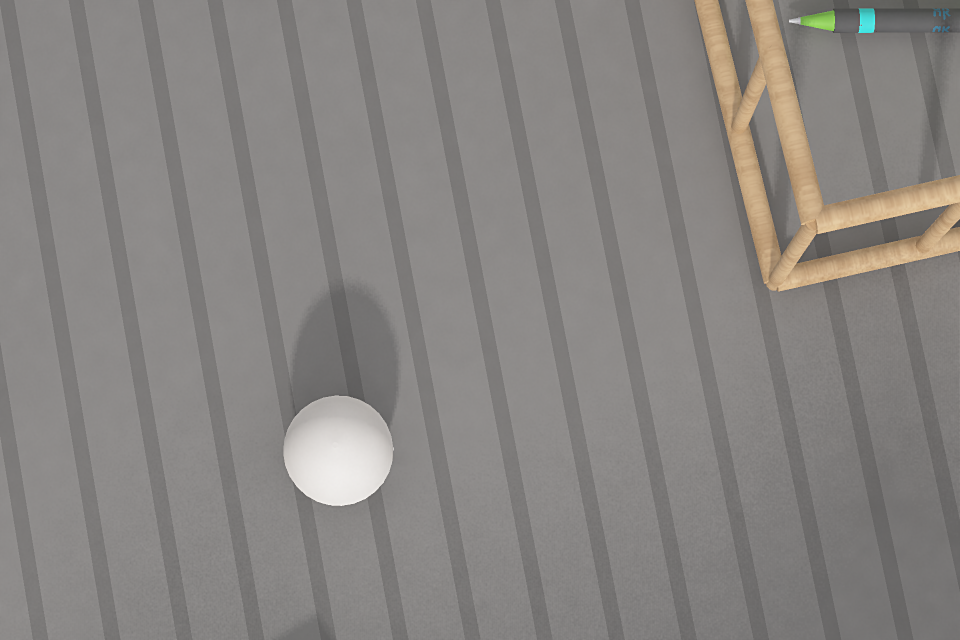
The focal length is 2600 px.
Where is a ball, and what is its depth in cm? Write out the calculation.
Location: (338, 450)
Endpoints: (300, 489), (376, 412)
Span in the image = √((376 − 300)² + (489 − 412)²) = 108 px
True span ≈ 3.4 cm
Depth = focal length × true span ÷ span in the image = 2600 × 3.4 ÷ 108 = 81.9 cm
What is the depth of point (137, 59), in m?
0.866
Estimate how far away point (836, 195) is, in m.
0.858
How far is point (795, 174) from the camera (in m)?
0.745
